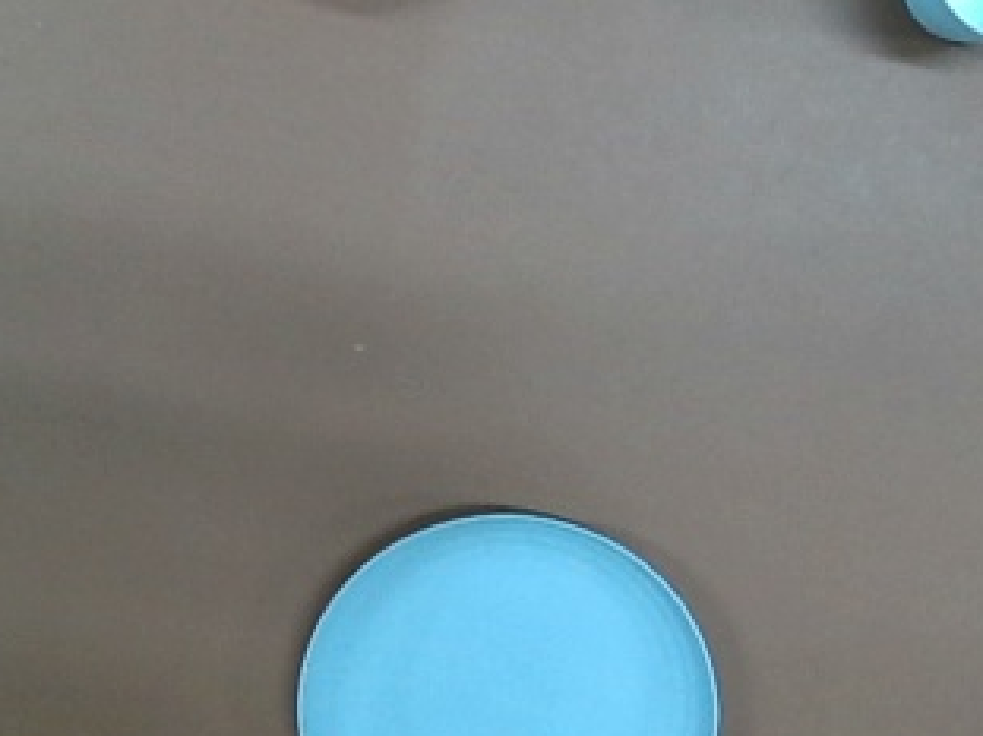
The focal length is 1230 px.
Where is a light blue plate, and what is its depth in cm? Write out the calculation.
Position in the image: (507, 680)
Endpoints: (298, 712), (715, 712)
Apparent size = 715 - 298 = 417 px
Physical size ≈ 20.3 cm
Depth = focal length · physical size / apparent size = 1230 · 20.3 / 417 = 59.9 cm
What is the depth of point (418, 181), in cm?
56.6
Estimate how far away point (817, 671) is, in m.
0.599
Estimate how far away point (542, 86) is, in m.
0.558
